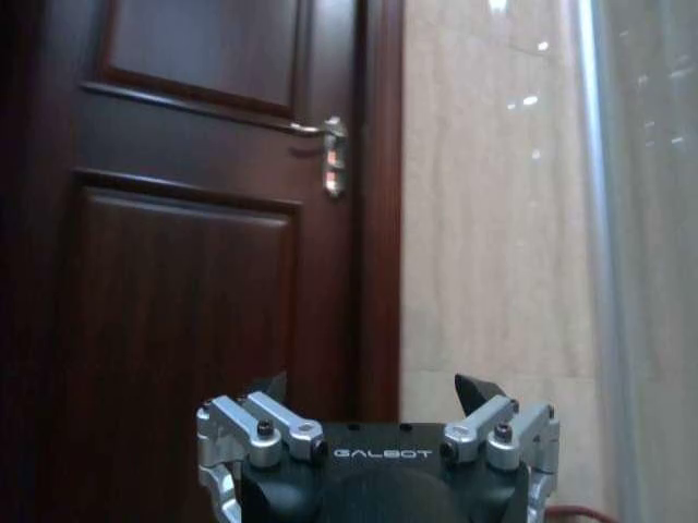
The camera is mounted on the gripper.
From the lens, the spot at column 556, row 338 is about 78.6 cm away.
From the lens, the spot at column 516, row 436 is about 14.3 cm away.
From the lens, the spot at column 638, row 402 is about 75.9 cm away.
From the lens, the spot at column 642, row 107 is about 89.3 cm away.
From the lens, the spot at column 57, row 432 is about 60.4 cm away.
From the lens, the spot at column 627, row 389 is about 76.2 cm away.
